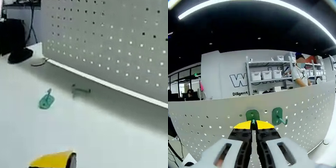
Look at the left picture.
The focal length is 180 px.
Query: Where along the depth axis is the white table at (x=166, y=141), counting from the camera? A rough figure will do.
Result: It's roughly 28 centimeters from the lens.
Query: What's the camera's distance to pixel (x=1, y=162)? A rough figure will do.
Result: Approximately 25 centimeters.
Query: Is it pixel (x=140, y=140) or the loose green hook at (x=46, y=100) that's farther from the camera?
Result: The loose green hook at (x=46, y=100), I'd say.
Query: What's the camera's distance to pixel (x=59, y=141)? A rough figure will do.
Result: About 30 centimeters from the camera.
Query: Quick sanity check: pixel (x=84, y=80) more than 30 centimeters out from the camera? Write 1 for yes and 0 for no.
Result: 1
